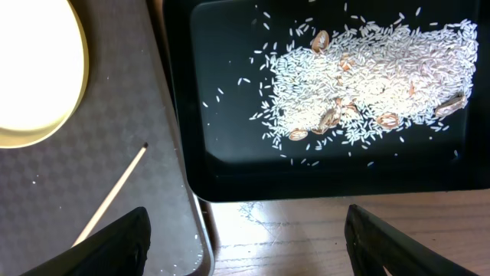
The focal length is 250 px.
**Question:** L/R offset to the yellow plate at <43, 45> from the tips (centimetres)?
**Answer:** Left 19.6 cm

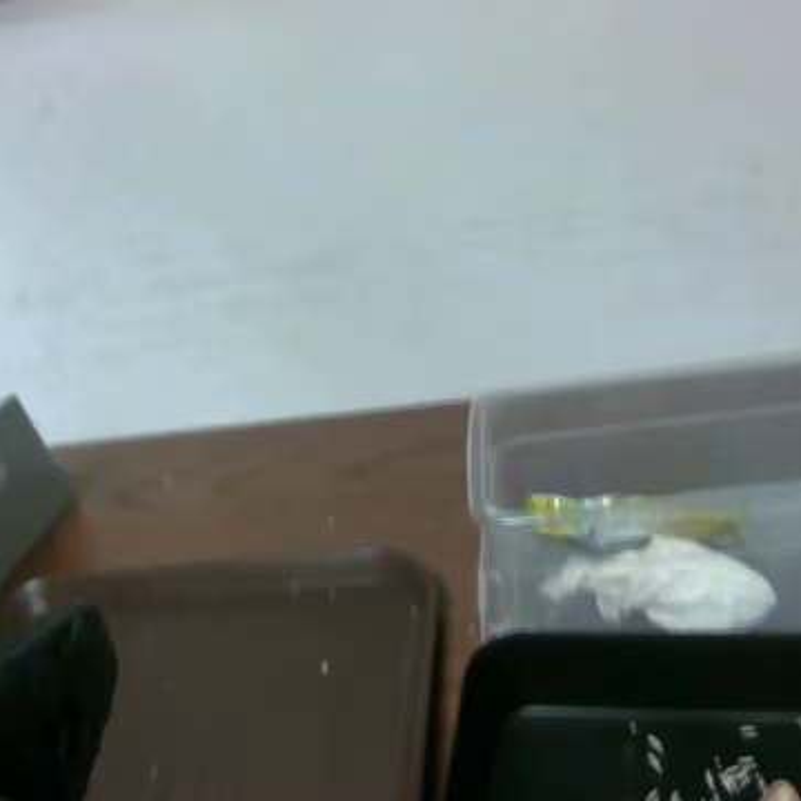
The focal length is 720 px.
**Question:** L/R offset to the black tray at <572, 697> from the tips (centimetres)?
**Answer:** Right 5.4 cm

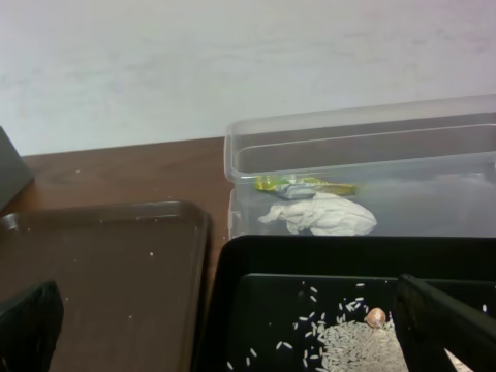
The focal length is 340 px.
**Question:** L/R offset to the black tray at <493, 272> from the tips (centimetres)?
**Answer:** Right 22.8 cm

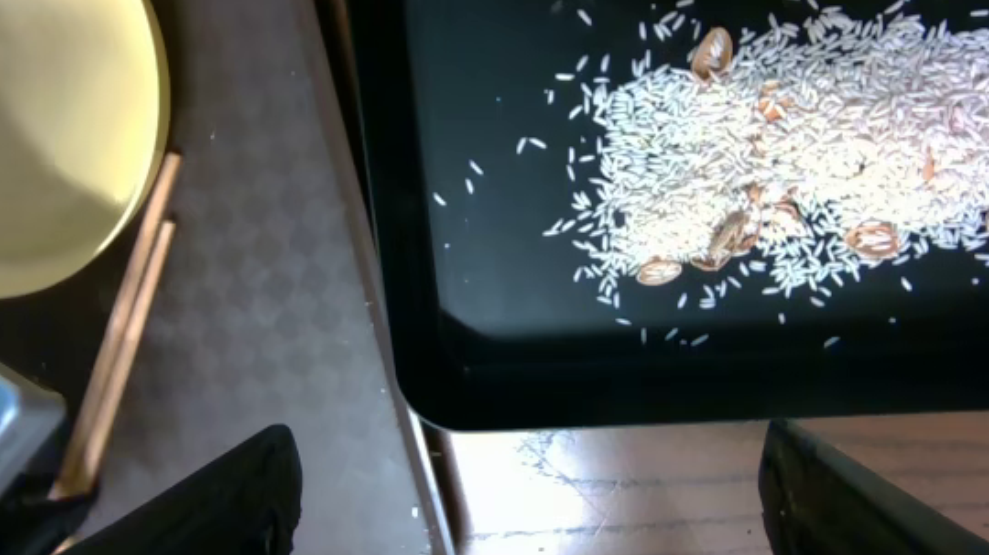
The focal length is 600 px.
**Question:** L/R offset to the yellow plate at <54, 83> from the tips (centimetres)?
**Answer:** Left 19.8 cm

